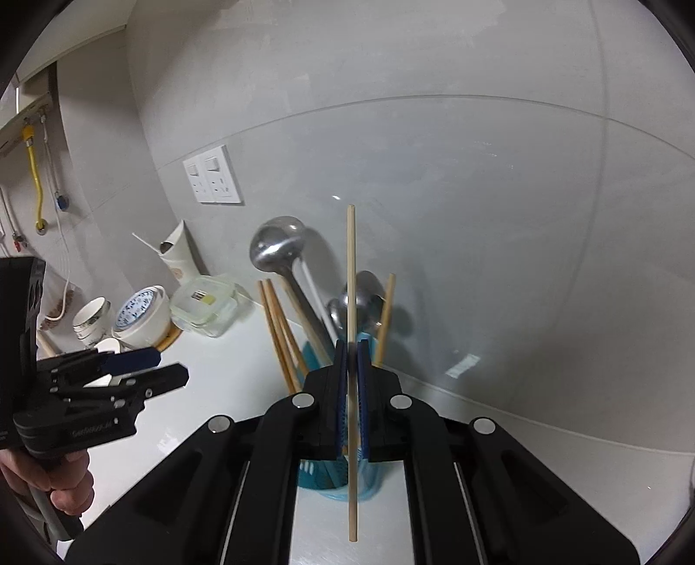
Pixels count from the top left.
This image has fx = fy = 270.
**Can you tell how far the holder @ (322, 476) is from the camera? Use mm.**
247

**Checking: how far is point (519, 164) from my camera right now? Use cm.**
13.1

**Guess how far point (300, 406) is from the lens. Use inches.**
2.9

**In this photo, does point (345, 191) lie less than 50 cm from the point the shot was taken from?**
yes

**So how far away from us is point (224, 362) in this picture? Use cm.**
43.4

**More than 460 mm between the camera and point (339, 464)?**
no

